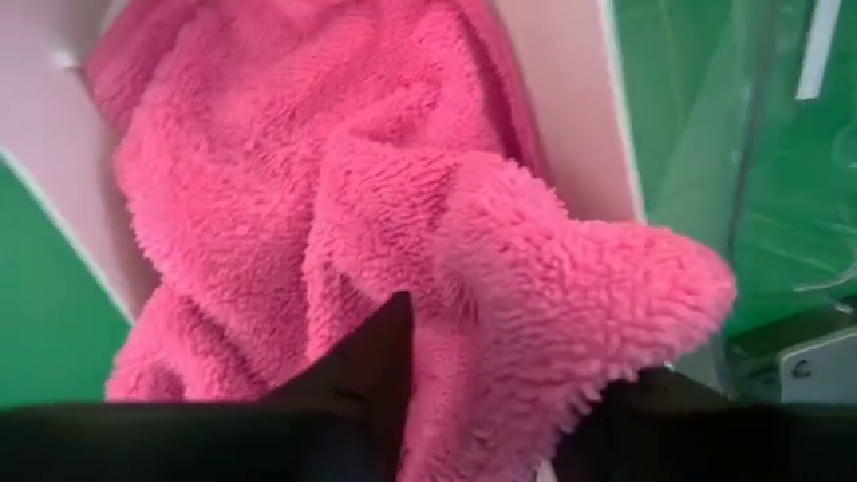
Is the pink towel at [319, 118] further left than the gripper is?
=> yes
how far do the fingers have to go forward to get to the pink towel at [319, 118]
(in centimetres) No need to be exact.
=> about 4 centimetres
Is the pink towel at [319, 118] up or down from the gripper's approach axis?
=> up
